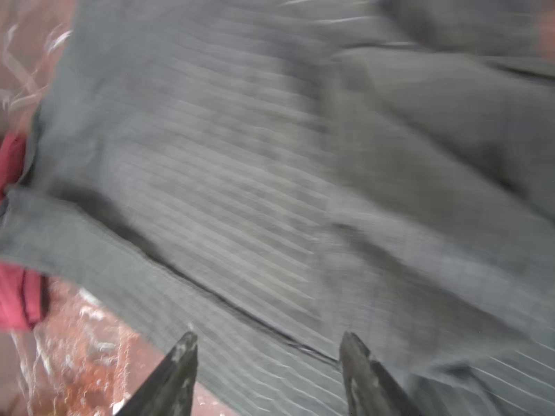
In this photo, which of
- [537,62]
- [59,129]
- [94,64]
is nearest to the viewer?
[537,62]

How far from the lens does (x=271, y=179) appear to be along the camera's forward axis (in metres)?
0.214

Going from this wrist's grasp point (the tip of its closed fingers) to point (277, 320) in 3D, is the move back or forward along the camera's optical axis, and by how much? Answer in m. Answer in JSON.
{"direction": "forward", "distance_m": 0.118}

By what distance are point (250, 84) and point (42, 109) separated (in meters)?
0.241

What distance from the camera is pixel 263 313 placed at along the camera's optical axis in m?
0.215

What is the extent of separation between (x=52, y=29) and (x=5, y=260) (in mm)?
270

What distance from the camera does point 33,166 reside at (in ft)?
0.863

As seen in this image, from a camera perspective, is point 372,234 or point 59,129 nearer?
point 372,234

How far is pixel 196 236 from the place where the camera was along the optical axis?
0.763 ft

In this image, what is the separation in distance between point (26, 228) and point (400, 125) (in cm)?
37.8

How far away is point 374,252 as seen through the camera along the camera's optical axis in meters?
0.192

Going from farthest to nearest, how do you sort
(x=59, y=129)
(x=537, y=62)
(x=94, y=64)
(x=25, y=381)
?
(x=25, y=381) → (x=59, y=129) → (x=94, y=64) → (x=537, y=62)

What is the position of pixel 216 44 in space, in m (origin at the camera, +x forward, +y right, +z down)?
(0.228, -0.060, -0.150)

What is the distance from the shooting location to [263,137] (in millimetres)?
218

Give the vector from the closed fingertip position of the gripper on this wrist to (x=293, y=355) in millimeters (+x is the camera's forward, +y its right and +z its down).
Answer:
(112, 19, 70)

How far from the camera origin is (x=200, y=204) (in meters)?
0.231

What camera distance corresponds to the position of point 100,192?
0.256 metres

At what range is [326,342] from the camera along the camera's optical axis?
20.0 cm

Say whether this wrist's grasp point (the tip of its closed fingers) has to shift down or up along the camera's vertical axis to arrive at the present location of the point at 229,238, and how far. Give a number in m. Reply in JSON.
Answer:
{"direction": "up", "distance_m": 0.024}

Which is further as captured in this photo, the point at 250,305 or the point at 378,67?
the point at 250,305

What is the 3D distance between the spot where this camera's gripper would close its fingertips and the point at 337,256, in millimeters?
119

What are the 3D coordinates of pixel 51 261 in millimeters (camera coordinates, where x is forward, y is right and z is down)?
(256, -261, 57)

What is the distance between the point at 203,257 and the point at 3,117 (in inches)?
14.03

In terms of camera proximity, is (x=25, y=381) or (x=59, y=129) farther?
(x=25, y=381)

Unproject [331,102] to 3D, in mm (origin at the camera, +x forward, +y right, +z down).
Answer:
(201, 45, -83)

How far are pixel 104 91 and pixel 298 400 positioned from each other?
0.332 metres

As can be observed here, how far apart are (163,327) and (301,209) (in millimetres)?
188
